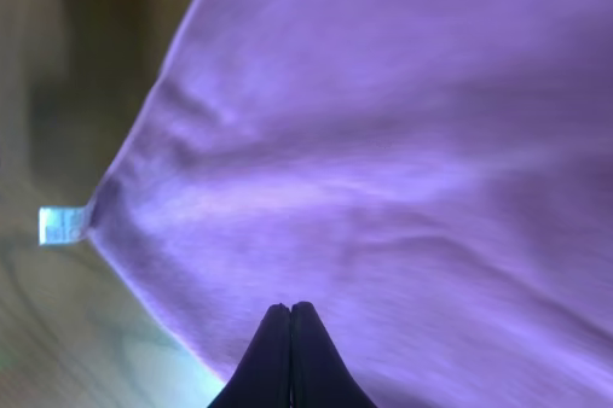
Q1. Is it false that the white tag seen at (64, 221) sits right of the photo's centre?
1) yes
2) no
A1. 1

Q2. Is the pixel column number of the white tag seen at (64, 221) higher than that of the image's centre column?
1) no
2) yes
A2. 1

